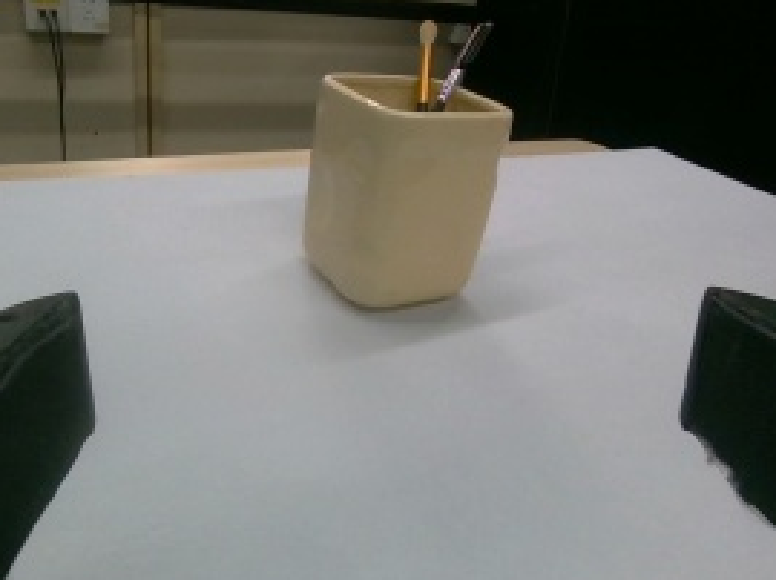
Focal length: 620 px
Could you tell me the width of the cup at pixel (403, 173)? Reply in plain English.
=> My estimate is 3.9 inches.
